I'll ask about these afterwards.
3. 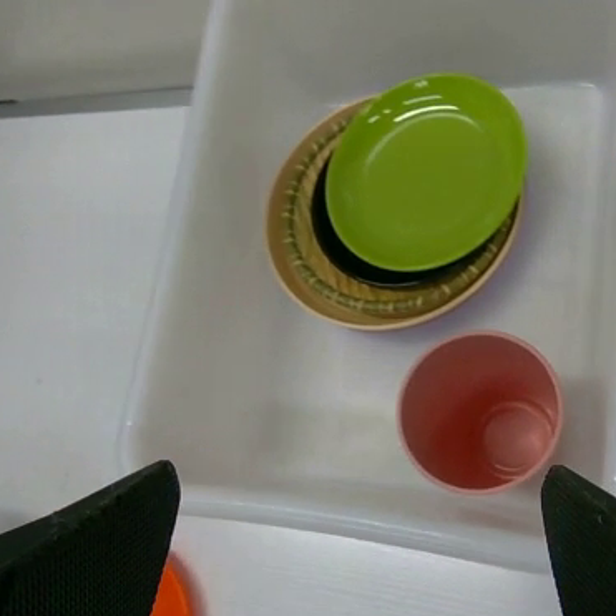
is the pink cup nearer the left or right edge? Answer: right
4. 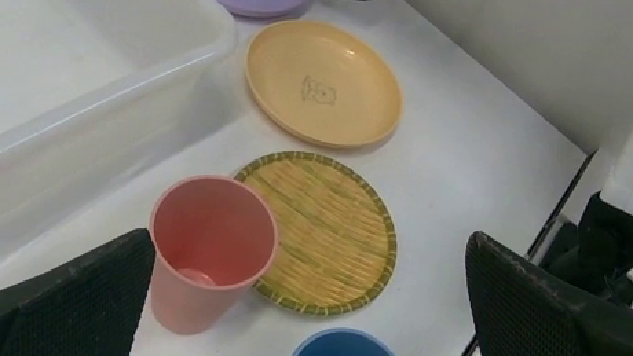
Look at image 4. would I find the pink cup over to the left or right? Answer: left
